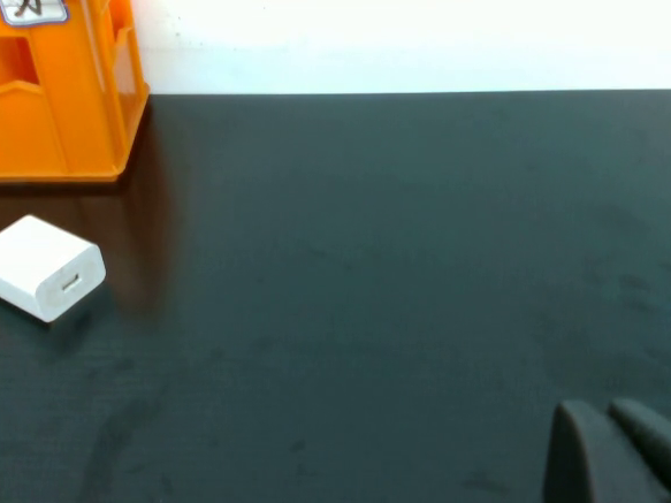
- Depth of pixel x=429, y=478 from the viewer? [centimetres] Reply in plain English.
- Seen from the camera, pixel x=429, y=478 lies at a depth of 33.1 centimetres.
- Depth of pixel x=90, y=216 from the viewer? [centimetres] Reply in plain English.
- Seen from the camera, pixel x=90, y=216 lies at a depth of 47.2 centimetres.
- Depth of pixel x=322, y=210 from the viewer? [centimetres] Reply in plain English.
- Seen from the camera, pixel x=322, y=210 lies at a depth of 49.3 centimetres.
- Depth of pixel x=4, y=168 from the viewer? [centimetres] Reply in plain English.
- Seen from the camera, pixel x=4, y=168 lies at a depth of 48.9 centimetres.
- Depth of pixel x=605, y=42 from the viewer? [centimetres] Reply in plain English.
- Seen from the camera, pixel x=605, y=42 lies at a depth of 62.5 centimetres.
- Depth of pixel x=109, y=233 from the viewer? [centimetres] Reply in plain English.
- Seen from the camera, pixel x=109, y=233 lies at a depth of 46.0 centimetres.
